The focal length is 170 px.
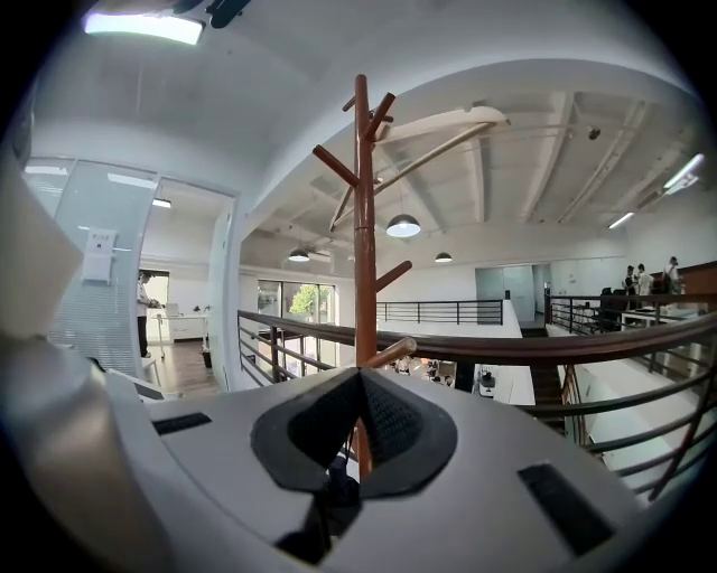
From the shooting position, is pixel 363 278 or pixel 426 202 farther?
pixel 426 202

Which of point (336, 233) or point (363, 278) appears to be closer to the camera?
point (363, 278)

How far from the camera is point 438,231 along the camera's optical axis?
19.555 ft

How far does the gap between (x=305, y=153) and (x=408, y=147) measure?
2540 millimetres

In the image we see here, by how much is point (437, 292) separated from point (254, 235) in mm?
6845

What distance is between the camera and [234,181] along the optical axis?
5.737 ft

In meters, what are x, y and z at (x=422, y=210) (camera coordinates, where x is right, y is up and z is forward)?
(1.928, 2.289, 4.827)

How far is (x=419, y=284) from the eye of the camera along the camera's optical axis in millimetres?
6850

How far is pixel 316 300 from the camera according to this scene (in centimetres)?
745.6

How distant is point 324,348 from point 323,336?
7424 millimetres

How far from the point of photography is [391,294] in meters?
7.65

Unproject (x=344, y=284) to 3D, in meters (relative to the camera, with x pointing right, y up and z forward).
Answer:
(-0.754, 0.012, 8.051)

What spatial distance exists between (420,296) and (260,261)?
19.961 ft

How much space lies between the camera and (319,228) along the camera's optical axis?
17.863 feet

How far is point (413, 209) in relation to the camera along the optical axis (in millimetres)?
4805

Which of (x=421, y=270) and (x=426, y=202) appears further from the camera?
(x=421, y=270)

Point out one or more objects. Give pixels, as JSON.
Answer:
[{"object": "railing", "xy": [560, 343]}]

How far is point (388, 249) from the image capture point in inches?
300.81
